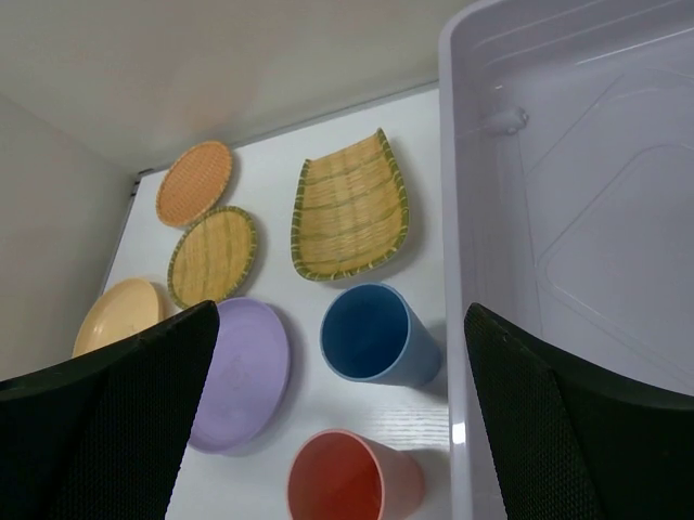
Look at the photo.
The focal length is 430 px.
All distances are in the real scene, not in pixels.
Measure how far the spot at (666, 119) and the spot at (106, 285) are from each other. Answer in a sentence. It comes to 89 centimetres.
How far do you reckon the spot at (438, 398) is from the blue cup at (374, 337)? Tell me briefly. roughly 9 centimetres
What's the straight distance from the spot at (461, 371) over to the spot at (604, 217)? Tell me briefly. Straight line: 23 centimetres.
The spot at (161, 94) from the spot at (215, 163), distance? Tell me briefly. ~14 centimetres
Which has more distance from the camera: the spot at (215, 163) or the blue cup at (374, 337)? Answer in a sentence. The spot at (215, 163) is further.
